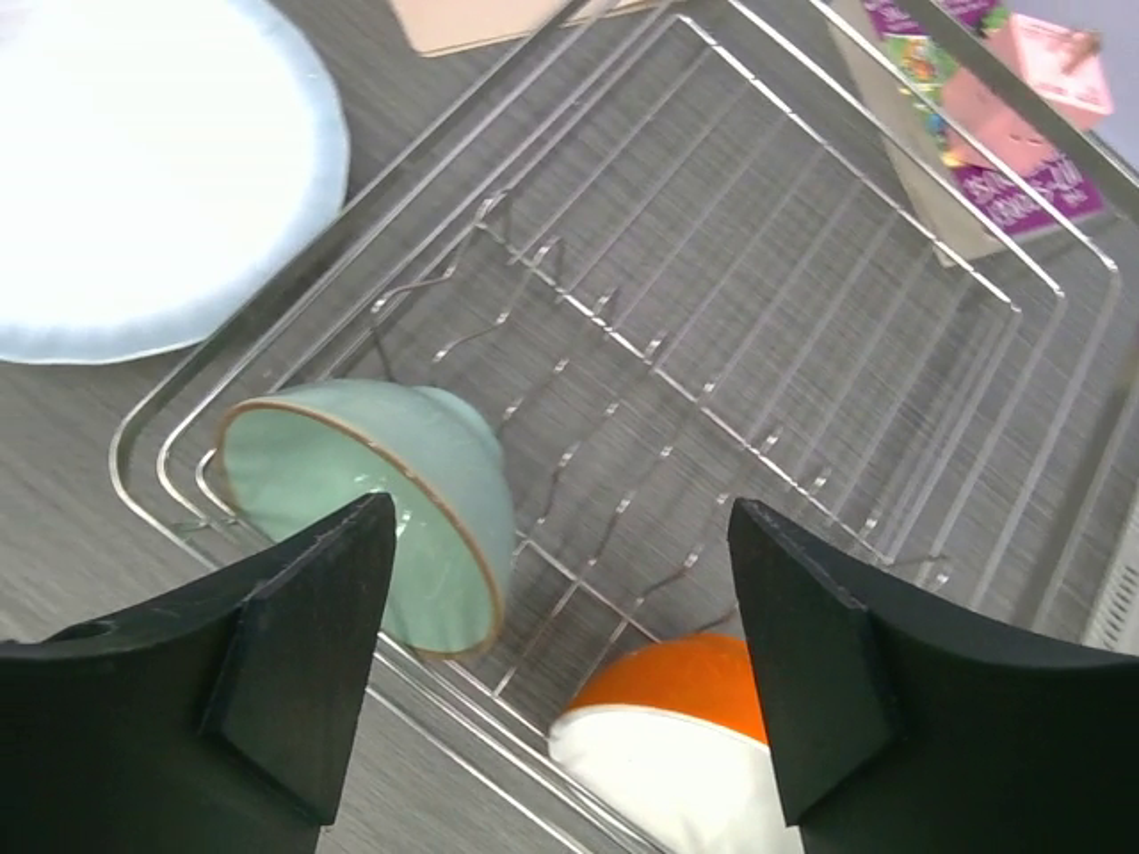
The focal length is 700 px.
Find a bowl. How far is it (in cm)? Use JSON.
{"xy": [303, 449], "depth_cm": 24.3}
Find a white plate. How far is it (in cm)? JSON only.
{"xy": [175, 134], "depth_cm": 32.8}
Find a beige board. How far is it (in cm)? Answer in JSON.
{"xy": [440, 27], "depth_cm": 39.1}
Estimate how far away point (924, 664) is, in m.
0.065
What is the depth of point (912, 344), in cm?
43.1
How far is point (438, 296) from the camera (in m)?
0.360
